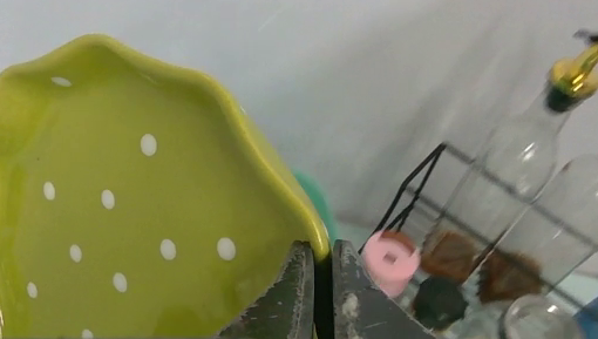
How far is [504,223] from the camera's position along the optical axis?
0.442 meters

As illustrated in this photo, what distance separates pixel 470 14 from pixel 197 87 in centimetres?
40.2

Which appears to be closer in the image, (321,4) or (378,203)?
(321,4)

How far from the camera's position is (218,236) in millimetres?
172

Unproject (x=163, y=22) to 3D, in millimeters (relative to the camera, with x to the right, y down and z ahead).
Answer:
(-142, -154, 545)

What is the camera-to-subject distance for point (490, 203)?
1.429 ft

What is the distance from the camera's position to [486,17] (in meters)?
0.482

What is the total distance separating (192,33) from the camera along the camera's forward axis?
54.9 cm

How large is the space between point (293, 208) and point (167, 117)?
6.5cm

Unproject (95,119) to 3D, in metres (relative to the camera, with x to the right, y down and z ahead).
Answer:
(-0.077, -0.019, 0.197)

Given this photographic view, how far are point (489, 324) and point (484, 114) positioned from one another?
254 mm

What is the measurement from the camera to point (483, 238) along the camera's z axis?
1.470ft

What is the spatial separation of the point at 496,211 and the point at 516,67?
0.173 meters

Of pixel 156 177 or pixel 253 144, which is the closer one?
pixel 253 144

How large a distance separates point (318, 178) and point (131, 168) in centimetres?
50.9

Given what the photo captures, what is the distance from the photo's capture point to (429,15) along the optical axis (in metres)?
0.490

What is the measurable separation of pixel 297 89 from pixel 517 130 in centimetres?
26.1

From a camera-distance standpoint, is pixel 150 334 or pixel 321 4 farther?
pixel 321 4

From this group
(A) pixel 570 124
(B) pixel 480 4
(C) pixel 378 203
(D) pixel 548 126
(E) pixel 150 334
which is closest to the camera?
(E) pixel 150 334

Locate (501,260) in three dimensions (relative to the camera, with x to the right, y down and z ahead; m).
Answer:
(0.200, 0.090, 0.484)

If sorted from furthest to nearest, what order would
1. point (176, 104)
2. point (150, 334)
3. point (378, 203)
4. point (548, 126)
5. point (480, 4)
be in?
point (378, 203)
point (480, 4)
point (548, 126)
point (150, 334)
point (176, 104)

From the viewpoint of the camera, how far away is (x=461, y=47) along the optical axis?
510 millimetres

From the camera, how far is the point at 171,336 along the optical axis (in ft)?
0.637
